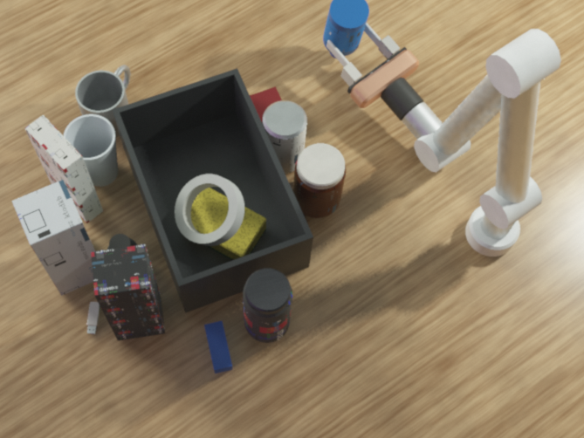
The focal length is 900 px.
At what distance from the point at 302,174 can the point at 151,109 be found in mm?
257

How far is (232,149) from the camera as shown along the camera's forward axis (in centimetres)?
145.2

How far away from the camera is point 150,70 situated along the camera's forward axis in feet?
4.958

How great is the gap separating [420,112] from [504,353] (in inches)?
15.09

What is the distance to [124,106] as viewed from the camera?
134.3 centimetres

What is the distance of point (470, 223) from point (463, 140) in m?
0.141

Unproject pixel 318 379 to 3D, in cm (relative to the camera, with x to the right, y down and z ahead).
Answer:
(3.8, 23.2, 130.9)

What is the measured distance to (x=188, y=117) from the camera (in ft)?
4.697

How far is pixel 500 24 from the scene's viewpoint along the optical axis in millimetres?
1570

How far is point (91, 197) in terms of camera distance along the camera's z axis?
1.342 m

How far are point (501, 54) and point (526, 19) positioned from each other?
0.562 metres

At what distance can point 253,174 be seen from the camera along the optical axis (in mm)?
1436

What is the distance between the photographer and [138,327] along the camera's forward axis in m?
1.280

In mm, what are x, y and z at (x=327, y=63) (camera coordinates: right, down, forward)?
(60, -263, 1528)

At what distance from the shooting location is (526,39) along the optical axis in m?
1.069

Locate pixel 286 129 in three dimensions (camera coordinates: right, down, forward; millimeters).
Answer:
(-8, -132, 1334)

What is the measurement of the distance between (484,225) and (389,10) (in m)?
0.444
